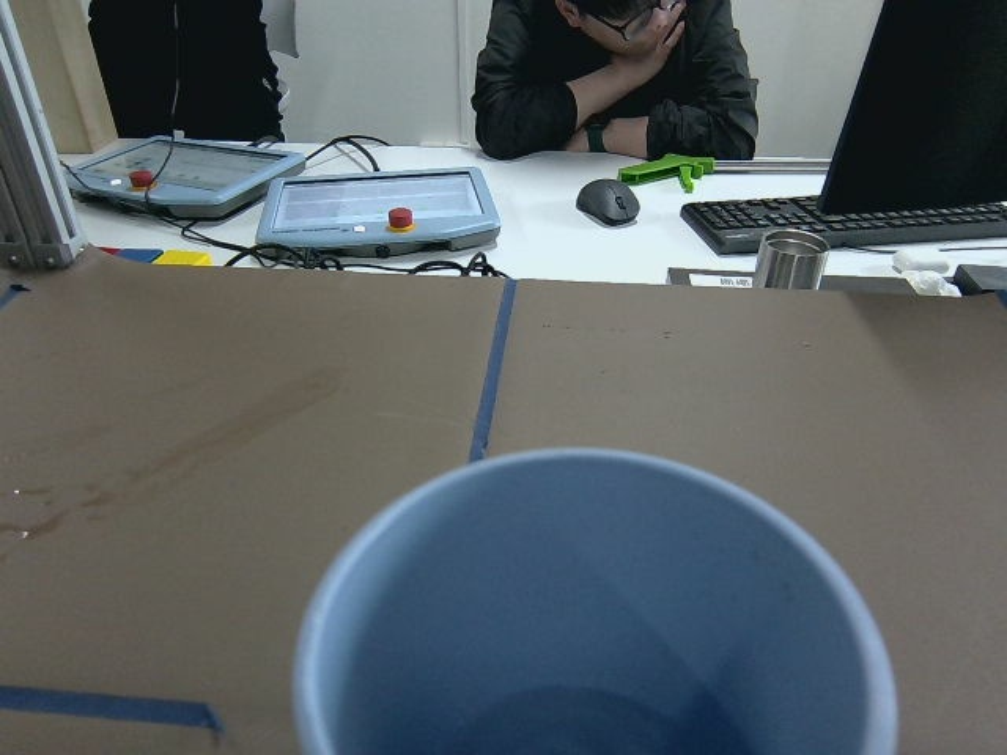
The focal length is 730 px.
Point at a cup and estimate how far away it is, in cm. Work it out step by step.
Location: (792, 258)
Opposite edges: (757, 257), (824, 261)
Size in the image = √((824 - 757)² + (261 - 257)²) = 67 px
Actual size ≈ 5.5 cm
Distance from the camera = focal length · actual size / size in the image = 730 · 5.5 / 67 = 59.9 cm
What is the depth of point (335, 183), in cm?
101.1
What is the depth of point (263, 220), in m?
0.898
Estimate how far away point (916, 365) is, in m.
0.510
